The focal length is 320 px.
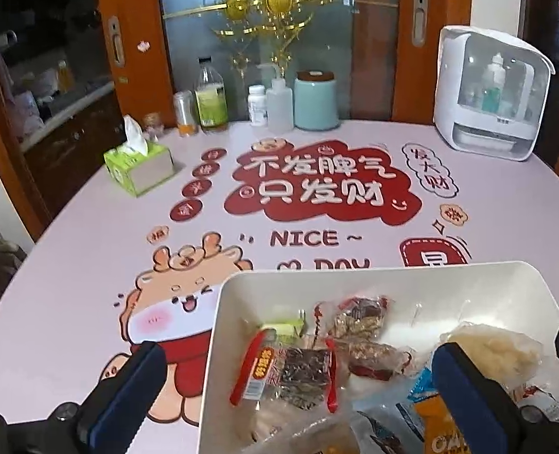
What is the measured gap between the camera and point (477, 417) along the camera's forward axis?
0.206ft

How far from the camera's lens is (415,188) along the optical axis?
0.515 m

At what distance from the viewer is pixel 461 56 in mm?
506

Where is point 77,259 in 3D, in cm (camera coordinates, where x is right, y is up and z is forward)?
(-32.4, -4.4, 43.1)

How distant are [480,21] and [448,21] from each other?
97 mm

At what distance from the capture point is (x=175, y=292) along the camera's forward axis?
0.368 metres

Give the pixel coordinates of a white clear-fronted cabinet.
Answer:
(491, 94)

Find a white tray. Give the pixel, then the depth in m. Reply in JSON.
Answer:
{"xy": [401, 274], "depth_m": 0.254}

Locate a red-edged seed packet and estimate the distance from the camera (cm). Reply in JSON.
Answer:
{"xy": [293, 377], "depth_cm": 23.0}

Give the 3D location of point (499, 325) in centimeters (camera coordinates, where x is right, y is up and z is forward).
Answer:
(24.5, -10.4, 27.8)

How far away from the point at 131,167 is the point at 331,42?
0.562 m

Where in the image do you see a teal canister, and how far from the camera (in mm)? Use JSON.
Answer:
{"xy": [316, 99], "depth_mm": 673}

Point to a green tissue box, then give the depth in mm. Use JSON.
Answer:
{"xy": [139, 163], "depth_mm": 529}

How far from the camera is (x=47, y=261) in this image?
1.425 ft

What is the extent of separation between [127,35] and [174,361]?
83.3 centimetres

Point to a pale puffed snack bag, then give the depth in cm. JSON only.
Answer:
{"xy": [499, 349], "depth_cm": 17.6}

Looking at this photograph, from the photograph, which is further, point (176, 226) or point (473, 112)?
point (473, 112)

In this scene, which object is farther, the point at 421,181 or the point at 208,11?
the point at 208,11

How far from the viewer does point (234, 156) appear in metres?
0.641

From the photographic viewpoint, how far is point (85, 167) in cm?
147.2

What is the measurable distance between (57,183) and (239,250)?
52.76 inches

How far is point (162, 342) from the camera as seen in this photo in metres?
0.313

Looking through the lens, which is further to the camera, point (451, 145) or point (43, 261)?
point (451, 145)
